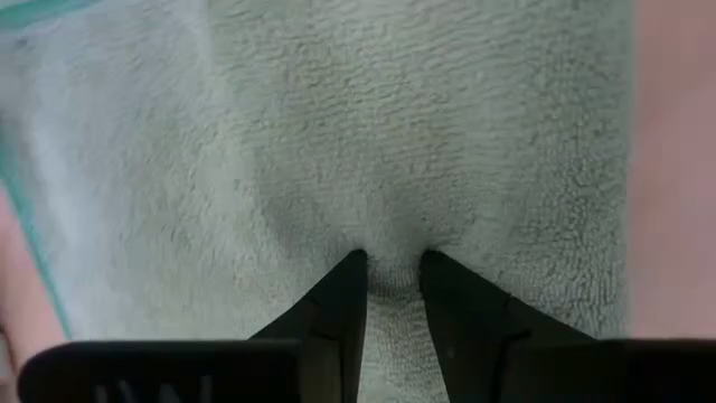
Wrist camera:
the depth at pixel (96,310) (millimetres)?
135 mm
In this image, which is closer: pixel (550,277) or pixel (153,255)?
pixel (550,277)
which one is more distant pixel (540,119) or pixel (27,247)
pixel (27,247)
